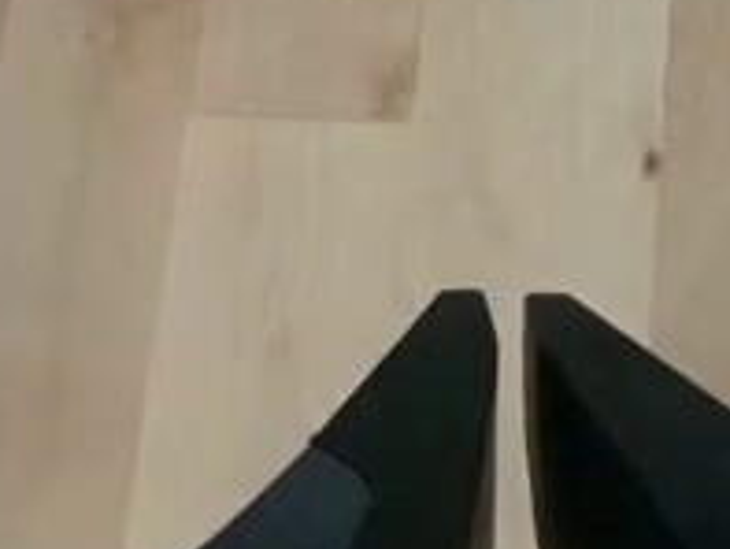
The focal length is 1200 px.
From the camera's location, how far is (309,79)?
23.5 cm

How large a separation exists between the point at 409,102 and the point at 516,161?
0.95 inches

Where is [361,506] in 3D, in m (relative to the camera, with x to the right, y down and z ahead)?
(0.000, 0.013, 0.068)

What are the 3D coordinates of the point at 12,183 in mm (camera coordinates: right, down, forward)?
(-73, -19, 251)

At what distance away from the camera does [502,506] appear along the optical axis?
21.3 cm

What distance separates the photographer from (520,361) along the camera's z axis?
210mm

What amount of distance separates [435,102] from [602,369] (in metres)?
0.145

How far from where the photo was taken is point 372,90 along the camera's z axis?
0.231 metres

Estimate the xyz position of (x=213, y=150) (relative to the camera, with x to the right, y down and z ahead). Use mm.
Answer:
(-30, -25, 239)

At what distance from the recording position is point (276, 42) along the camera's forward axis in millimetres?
238

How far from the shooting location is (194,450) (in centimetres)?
23.1

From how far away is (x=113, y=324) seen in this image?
0.240m

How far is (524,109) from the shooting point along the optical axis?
221mm

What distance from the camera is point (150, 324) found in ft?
0.780
